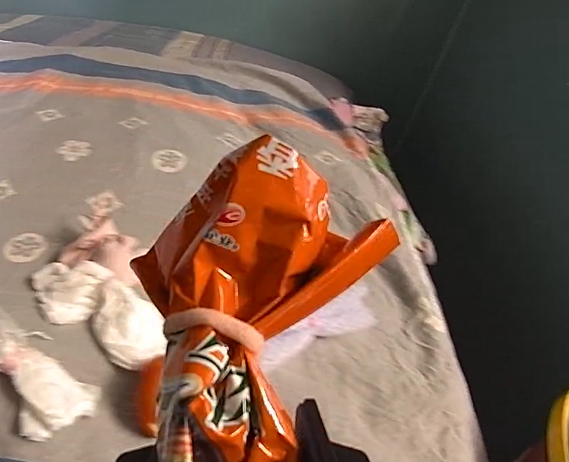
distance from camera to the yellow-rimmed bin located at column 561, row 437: 30.2 cm
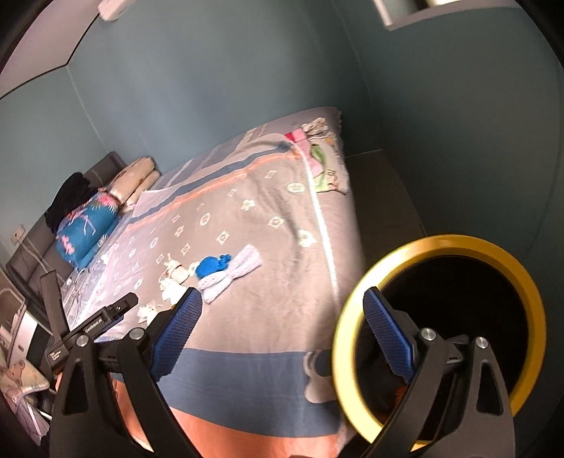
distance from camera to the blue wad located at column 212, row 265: 46.9 cm
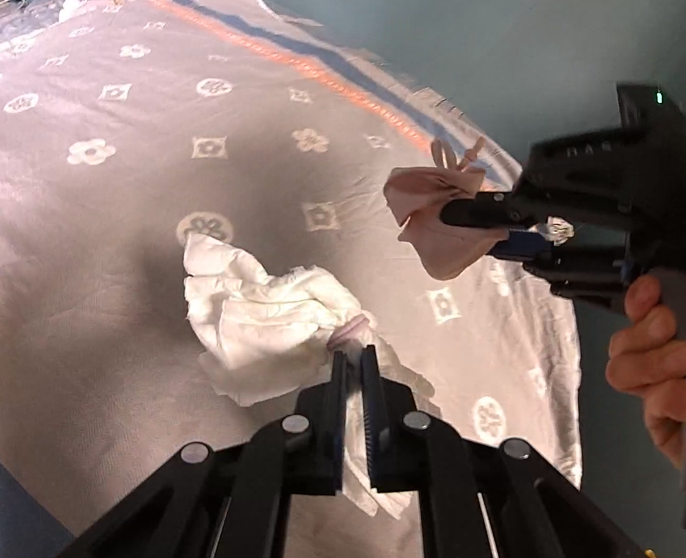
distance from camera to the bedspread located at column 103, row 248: 17.9 cm
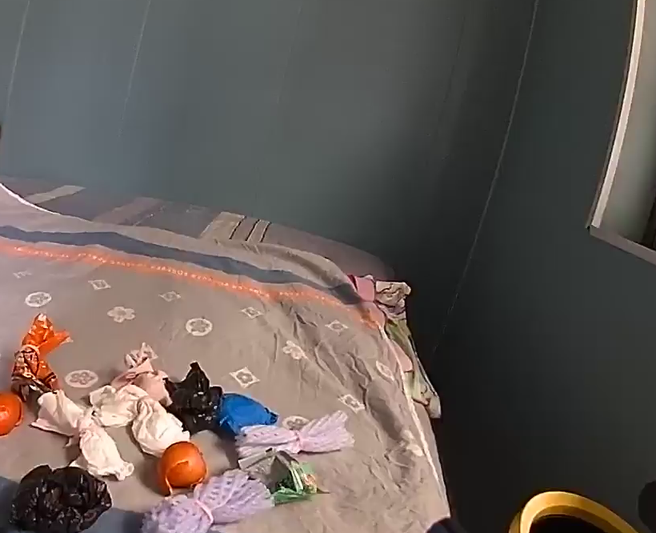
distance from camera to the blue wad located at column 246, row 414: 56.2 cm
